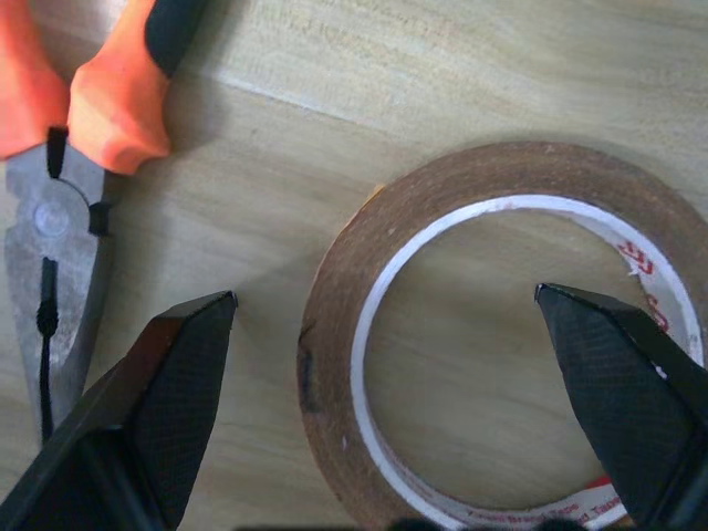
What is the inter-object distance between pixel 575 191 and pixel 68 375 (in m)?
0.121

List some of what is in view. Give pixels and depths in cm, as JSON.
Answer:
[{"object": "tape", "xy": [503, 333], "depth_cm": 10.8}]

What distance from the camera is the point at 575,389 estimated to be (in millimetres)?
88

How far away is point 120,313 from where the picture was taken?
4.09 inches

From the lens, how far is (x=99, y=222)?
0.092 m

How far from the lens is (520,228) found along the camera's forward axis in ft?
0.345

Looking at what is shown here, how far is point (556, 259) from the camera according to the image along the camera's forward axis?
106 millimetres

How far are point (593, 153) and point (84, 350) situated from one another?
125 millimetres

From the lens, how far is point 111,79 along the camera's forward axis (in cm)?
8.6

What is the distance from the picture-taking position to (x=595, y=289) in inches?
4.21

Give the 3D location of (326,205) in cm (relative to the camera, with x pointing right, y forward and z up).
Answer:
(-0.5, 10.4, 1.4)

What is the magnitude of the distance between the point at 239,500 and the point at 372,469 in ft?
0.112

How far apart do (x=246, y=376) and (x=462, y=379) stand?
53 millimetres

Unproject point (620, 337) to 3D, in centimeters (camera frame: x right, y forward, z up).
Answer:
(4.6, 7.4, -1.2)

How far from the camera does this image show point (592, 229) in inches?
4.12
